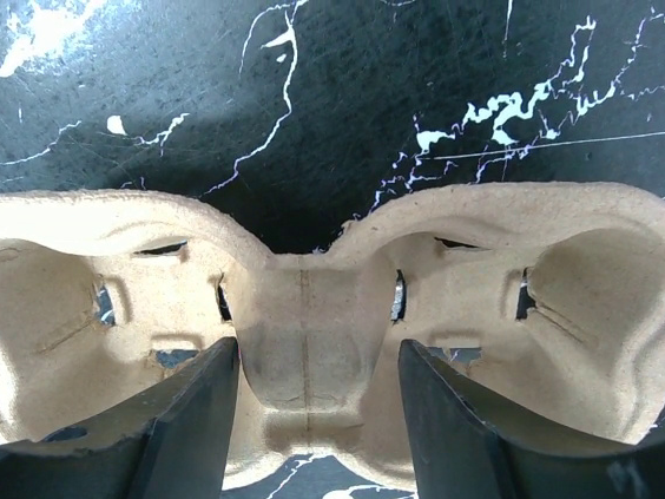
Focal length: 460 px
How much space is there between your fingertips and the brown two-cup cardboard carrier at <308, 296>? 3.3 cm
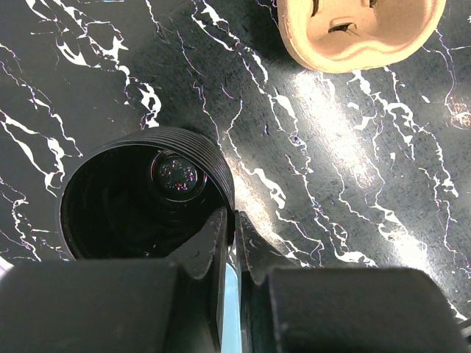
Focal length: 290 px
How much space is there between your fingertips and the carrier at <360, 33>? 17.3 cm
